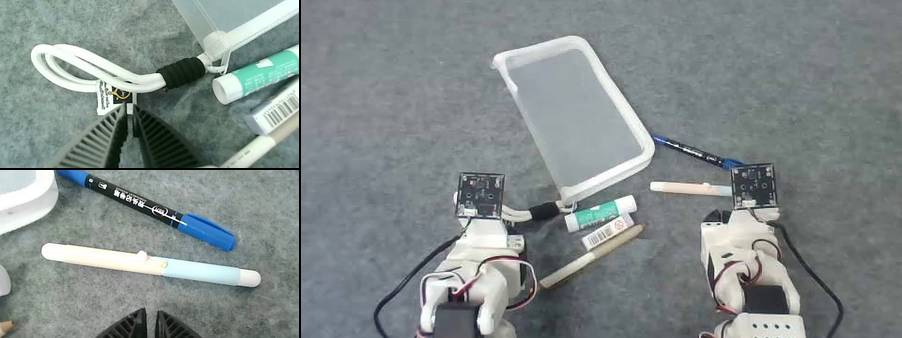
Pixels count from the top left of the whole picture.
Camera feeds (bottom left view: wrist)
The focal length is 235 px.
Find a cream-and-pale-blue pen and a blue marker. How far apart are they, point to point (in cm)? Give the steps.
Cream-and-pale-blue pen: at (150, 264), depth ≈ 15.2 cm
Blue marker: at (144, 206), depth ≈ 16.8 cm
Offset in the image plane ≈ 4.2 cm
Depth offset = 16.8 - 15.2 = 1.6 cm
Total distance = sqrt(offset in the image plane^2 + depth offset^2) = sqrt(4.2^2 + 1.6^2) = 4.5 cm
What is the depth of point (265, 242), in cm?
17.0
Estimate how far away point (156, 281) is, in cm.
15.8
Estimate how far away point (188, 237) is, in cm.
16.9
